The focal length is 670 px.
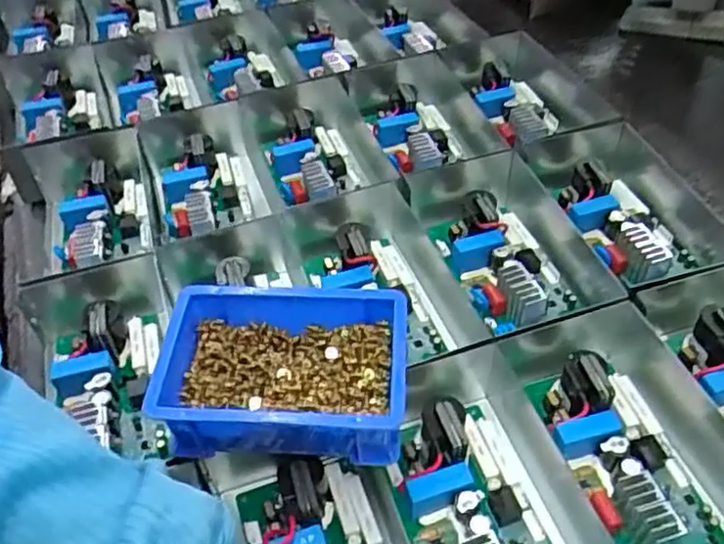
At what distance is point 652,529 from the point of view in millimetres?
402

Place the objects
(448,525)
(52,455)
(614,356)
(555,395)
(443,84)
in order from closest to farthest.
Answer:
(52,455) → (448,525) → (555,395) → (614,356) → (443,84)

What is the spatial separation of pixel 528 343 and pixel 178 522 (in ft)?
1.092

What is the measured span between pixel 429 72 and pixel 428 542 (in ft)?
1.728

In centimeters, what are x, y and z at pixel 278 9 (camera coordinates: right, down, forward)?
(-10.7, -33.5, 85.1)

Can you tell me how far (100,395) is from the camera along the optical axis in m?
0.474

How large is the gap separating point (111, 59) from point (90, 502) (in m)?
0.703

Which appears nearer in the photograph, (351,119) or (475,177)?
(475,177)

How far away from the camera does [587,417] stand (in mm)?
446

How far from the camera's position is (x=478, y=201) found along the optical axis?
0.580 m

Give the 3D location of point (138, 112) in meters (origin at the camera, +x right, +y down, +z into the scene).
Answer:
(-0.244, -0.174, 0.727)

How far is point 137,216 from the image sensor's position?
2.075 feet

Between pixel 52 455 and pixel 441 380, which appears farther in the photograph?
pixel 441 380

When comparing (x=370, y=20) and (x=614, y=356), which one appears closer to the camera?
(x=614, y=356)

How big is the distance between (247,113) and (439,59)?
0.226 meters

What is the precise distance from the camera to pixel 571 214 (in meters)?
0.592

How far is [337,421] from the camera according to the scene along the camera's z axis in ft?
1.192

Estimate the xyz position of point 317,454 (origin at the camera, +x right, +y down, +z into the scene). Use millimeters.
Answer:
(-27, 111, 406)

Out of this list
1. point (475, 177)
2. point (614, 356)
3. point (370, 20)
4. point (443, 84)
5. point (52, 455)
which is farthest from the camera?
point (370, 20)

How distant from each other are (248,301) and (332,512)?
0.491 feet

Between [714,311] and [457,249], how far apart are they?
20.3 centimetres

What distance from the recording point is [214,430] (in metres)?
0.385

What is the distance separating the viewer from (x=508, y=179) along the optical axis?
2.102 feet
